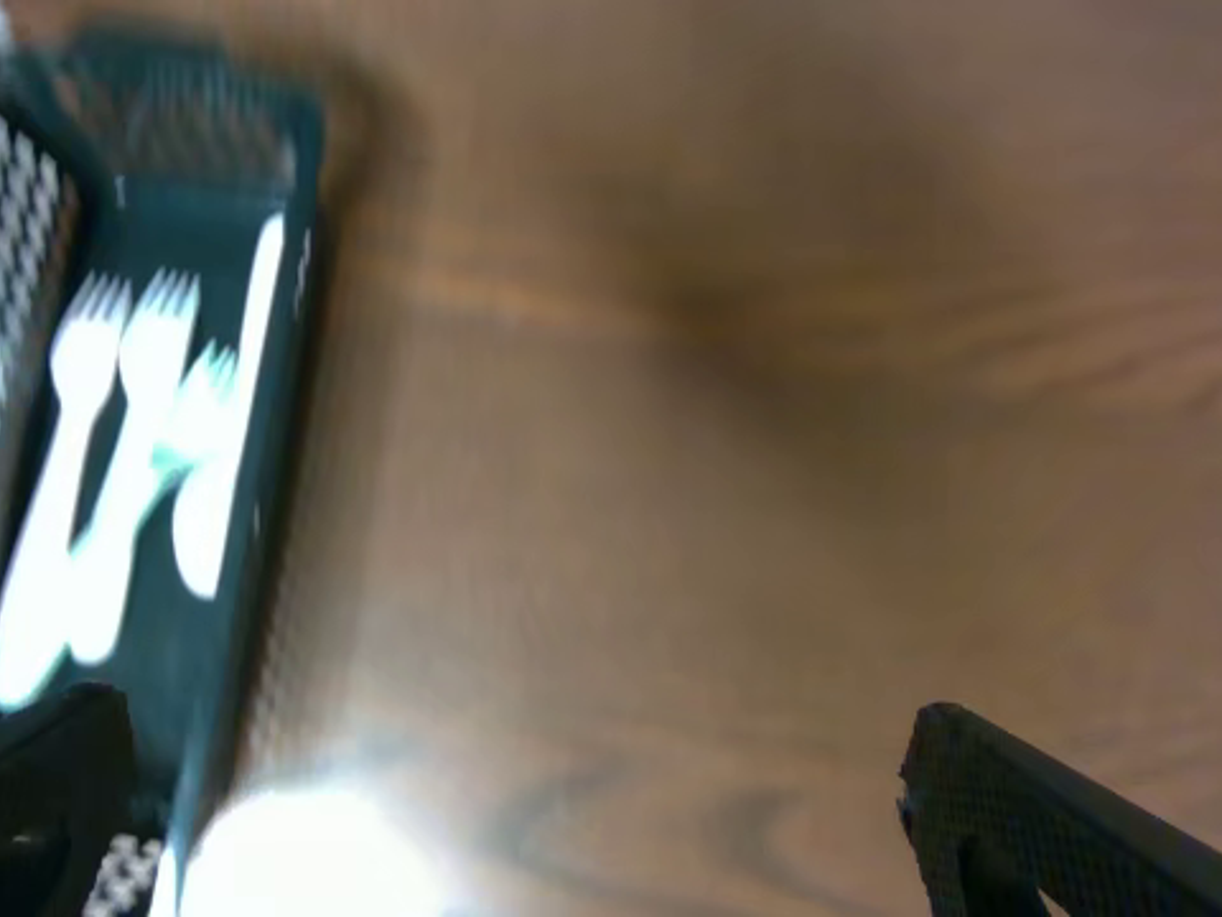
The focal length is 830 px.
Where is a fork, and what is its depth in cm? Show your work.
Pixel: (199, 411)
Edge pixels: (69, 643), (223, 347)
Apparent size = √((223 − 69)² + (643 − 347)²) = 334 px
Real size ≈ 13.6 cm
Distance from the camera = focal length × real size ÷ apparent size = 830 × 13.6 ÷ 334 = 33.8 cm
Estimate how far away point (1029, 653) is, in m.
0.35
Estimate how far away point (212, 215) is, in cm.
36.1
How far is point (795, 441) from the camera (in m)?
0.36
